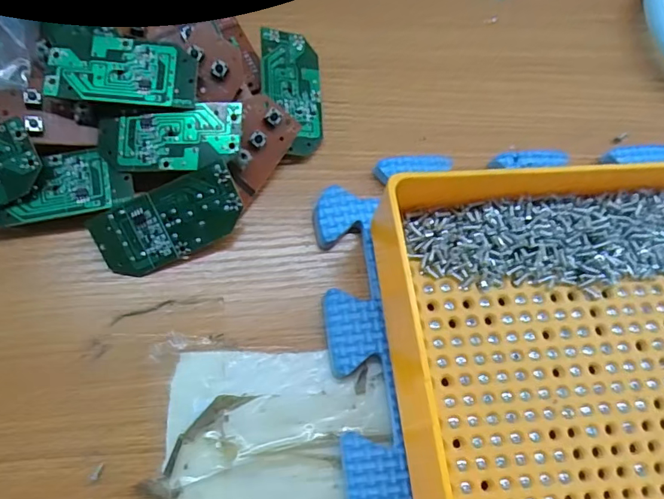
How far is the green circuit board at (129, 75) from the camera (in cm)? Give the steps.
Opposite edges: (45, 62), (196, 78)
Real size ≈ 6.4 cm
Size in pixels = sqrt((196 - 45)^2 + (78 - 62)^2) = 152 px
Focal length ≈ 470 px
Depth = focal length * real size / size in pixels = 470 * 6.4 / 152 = 19.8 cm
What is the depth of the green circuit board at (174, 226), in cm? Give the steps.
Opposite edges: (101, 254), (239, 192)
Real size ≈ 6.2 cm
Size in pixels = sqrt((239 - 101)^2 + (254 - 192)^2) = 151 px
Depth = focal length * real size / size in pixels = 470 * 6.2 / 151 = 19.3 cm
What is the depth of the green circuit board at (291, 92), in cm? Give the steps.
Opposite edges: (288, 31), (293, 157)
Real size ≈ 5.8 cm
Size in pixels = sqrt((293 - 288)^2 + (157 - 31)^2) = 126 px
Depth = focal length * real size / size in pixels = 470 * 5.8 / 126 = 21.6 cm
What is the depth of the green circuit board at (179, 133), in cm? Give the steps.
Opposite edges: (101, 153), (242, 129)
Real size ≈ 5.9 cm
Size in pixels = sqrt((242 - 101)^2 + (153 - 129)^2) = 143 px
Depth = focal length * real size / size in pixels = 470 * 5.9 / 143 = 19.4 cm
